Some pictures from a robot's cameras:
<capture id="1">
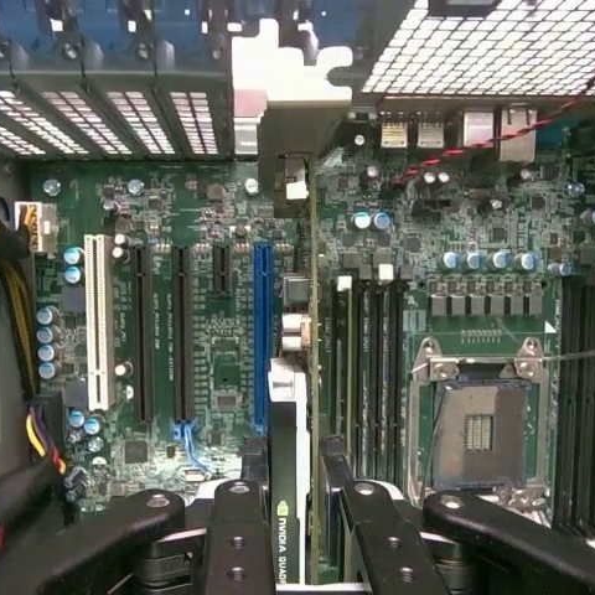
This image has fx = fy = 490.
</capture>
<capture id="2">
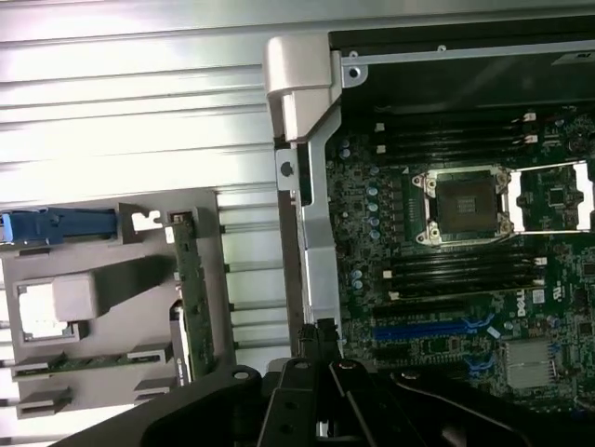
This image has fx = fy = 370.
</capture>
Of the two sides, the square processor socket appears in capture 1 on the right.
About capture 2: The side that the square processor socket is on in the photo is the right.
